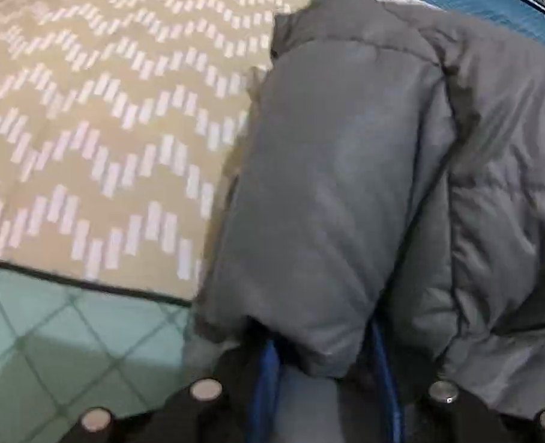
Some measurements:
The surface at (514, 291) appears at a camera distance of 9cm.
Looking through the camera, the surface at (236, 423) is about 7cm away.
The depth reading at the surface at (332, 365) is 9cm.
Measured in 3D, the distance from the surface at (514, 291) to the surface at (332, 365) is 6cm.
